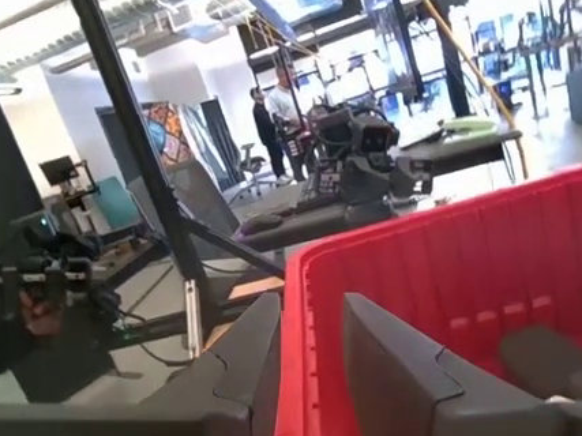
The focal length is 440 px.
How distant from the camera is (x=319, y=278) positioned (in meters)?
0.50

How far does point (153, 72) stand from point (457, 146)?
515.3cm

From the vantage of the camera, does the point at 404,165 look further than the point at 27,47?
No

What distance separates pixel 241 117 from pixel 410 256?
5286 mm

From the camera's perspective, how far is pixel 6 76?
5.04 m

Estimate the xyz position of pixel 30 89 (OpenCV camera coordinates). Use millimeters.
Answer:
(-3105, -1534, 5140)

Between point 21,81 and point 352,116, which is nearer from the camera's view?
point 352,116

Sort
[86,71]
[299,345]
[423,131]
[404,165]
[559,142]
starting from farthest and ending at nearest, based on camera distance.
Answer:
[86,71] > [559,142] > [423,131] > [404,165] > [299,345]

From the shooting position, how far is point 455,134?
1.13 metres

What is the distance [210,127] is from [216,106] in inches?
10.33

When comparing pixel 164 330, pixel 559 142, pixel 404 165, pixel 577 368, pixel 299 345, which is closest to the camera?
pixel 299 345

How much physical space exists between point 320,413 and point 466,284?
32.5 cm

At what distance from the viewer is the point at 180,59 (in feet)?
17.82

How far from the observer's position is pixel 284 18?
208.08 inches

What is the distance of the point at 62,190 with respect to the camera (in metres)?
5.43

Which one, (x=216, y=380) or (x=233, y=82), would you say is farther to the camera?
(x=233, y=82)

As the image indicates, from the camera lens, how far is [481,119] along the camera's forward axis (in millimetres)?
1124

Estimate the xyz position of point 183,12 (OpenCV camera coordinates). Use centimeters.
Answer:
(-127.2, -241.1, 518.6)

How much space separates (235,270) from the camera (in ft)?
3.54

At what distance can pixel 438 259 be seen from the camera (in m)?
0.51

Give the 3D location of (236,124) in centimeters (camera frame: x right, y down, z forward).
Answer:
(-69.5, -117.5, 558.1)

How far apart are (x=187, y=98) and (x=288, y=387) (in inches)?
222.41

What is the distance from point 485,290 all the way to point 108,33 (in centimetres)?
70.5
